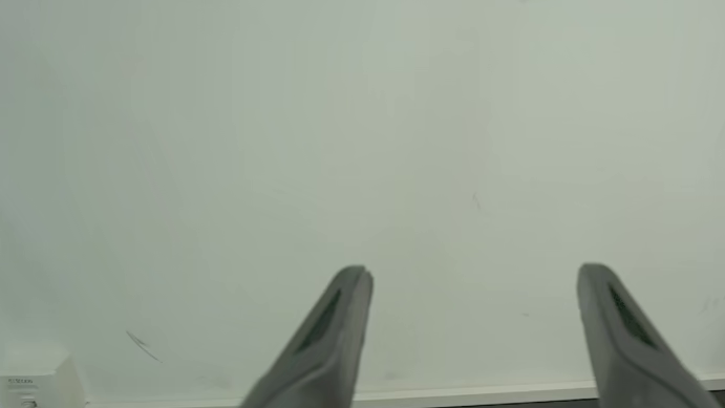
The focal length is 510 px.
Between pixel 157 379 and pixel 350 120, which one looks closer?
pixel 350 120

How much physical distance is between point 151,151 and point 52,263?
0.704ft

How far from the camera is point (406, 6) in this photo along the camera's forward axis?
0.58 metres

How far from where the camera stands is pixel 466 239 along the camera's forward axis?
2.168ft

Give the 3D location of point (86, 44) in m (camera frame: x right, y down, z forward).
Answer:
(-0.298, -0.174, 0.633)

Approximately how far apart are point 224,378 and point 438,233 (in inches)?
15.00

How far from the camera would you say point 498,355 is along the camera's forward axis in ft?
2.36

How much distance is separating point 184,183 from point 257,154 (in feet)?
0.33

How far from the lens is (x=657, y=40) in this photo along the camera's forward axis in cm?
55.3

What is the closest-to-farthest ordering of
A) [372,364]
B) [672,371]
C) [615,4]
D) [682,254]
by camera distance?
[672,371] < [615,4] < [682,254] < [372,364]

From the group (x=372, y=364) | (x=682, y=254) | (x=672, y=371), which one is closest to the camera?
(x=672, y=371)

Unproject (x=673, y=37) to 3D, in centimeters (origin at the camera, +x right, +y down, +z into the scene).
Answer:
(35.9, -19.8, 55.1)

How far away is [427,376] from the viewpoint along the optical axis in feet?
2.43

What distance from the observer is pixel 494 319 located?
2.292 ft

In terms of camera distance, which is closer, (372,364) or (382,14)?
(382,14)

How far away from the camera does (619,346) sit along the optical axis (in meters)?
0.08

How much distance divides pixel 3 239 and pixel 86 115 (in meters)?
0.21

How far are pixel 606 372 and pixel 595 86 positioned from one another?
1.895 feet

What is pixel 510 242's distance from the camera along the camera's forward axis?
0.66m

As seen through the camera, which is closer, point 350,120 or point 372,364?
point 350,120

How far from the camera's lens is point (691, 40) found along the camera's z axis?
1.798 feet

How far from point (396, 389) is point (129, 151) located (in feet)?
1.56

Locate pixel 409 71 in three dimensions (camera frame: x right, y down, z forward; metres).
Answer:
(0.056, -0.152, 0.600)
